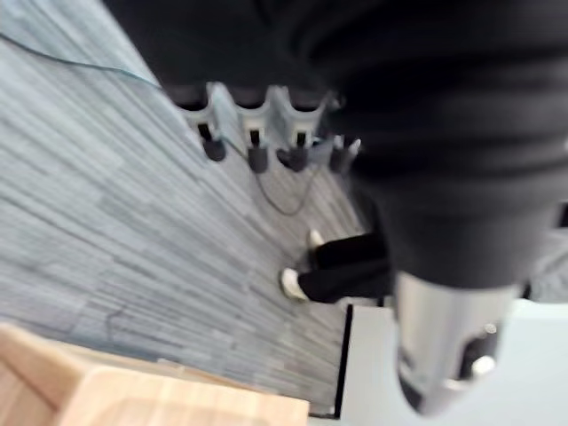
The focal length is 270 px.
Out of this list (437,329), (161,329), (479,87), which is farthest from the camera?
(161,329)

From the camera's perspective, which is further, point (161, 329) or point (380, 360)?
point (380, 360)

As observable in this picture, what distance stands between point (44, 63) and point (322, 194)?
1.200m

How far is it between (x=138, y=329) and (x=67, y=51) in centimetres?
62.1

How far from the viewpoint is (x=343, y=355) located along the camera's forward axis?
1.484m

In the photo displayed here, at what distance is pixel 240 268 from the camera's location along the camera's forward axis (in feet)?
2.995

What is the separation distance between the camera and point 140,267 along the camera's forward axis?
0.642 metres

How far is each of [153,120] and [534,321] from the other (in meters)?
1.695

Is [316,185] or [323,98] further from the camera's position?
[316,185]

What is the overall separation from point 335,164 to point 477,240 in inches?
4.31

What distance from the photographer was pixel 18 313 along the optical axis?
0.456 meters

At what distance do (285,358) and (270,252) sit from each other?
0.430m

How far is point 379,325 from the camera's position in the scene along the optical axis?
1.501 meters

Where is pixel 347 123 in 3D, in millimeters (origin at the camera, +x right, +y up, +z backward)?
(13, 22, -63)

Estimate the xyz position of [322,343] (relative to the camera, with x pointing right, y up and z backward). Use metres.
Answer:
(0.162, -0.621, -1.339)

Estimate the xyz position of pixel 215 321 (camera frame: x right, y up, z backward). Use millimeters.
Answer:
(-225, -307, -807)

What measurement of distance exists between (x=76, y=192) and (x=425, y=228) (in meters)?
0.675

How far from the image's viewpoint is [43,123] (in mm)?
518

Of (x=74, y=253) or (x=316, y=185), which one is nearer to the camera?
(x=74, y=253)

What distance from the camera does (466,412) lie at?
1.128 meters

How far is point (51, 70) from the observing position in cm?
53.4

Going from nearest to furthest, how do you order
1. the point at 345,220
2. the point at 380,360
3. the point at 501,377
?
the point at 501,377 → the point at 380,360 → the point at 345,220

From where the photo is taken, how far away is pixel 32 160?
498 millimetres
